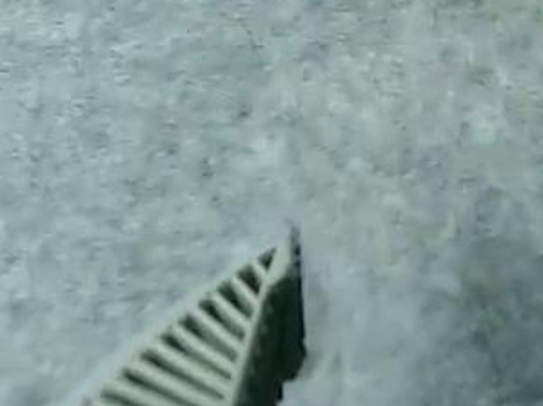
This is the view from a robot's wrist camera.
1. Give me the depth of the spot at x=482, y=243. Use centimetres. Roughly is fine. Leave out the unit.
20
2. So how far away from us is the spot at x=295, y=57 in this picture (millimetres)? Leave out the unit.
215
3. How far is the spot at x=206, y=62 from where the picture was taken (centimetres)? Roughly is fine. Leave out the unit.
22
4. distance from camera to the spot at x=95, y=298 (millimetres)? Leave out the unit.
213
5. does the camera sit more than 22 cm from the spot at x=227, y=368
No
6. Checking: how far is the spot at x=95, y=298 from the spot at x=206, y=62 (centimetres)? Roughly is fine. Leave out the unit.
7
